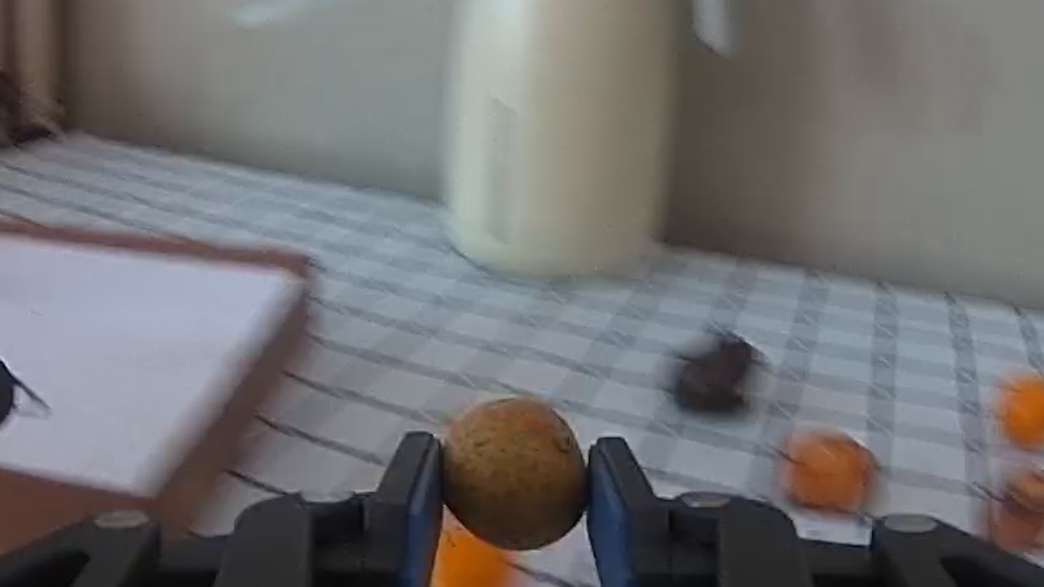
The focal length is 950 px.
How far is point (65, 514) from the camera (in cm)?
25.6
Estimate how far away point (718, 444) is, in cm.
39.6
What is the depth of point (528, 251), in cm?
55.2
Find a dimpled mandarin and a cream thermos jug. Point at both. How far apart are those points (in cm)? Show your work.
Dimpled mandarin: pixel (1033, 413), depth ≈ 38.3 cm
Cream thermos jug: pixel (562, 86), depth ≈ 52.3 cm
Gap in the image plane ≈ 26.8 cm
Depth gap = 52.3 − 38.3 = 14.0 cm
Distance = √(gap in the image plane² + depth gap²) = √(26.8² + 14.0²) = 30.2 cm
